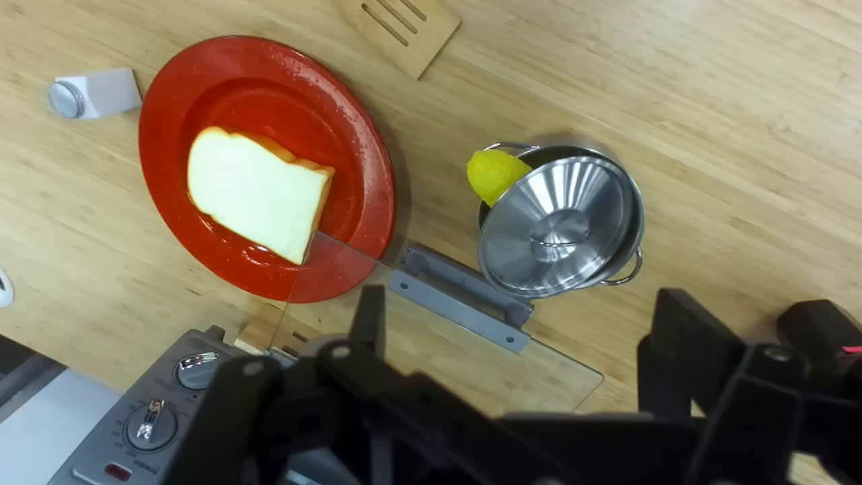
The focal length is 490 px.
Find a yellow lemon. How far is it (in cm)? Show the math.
Position in the image: (495, 169)
Opposite edges: (473, 188), (510, 155)
Span in the image = √((510 - 473)² + (188 - 155)²) = 50 px
True span ≈ 3.3 cm
Distance = focal length · true span / span in the image = 490 · 3.3 / 50 = 32.3 cm
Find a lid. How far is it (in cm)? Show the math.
Position in the image: (555, 228)
Opposite edges: (494, 282), (621, 169)
Span in the image = √((621 - 494)² + (282 - 169)²) = 170 px
True span ≈ 12.2 cm
Distance = focal length · true span / span in the image = 490 · 12.2 / 170 = 35.2 cm
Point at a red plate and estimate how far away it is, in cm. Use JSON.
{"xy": [244, 85], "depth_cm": 44.1}
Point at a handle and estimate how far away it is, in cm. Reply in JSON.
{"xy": [633, 275], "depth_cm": 43.9}
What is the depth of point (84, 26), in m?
0.455
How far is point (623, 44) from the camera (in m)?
0.362
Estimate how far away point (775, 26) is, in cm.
33.8
